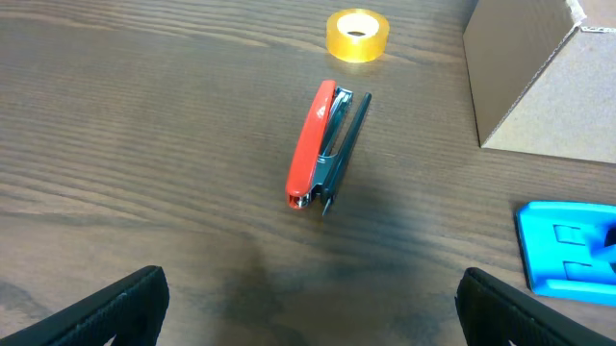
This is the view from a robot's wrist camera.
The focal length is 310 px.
Q: How far away from the viewer does point (516,236) sit (centimetres)?
A: 19.4
Q: Please tell me the depth of point (574,193) as seen from the camera. Use centimetres.
A: 20.9
Q: In terms of distance from the camera, does point (243,253) exceed point (413,13)? True or false?
A: False
